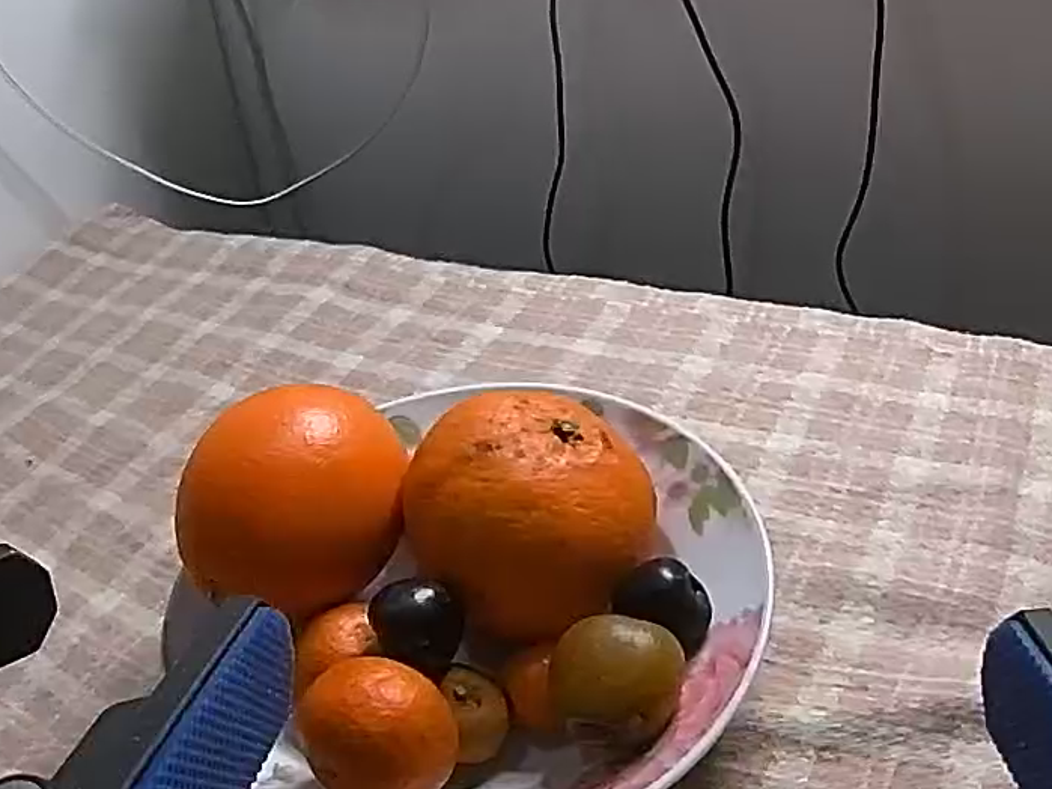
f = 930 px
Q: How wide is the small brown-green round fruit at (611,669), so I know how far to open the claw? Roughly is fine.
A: Close to 0.03 metres.
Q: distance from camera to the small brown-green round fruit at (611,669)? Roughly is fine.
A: Its depth is about 0.21 metres.
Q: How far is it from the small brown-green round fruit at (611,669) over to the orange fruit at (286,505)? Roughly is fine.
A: Just about 0.09 metres.
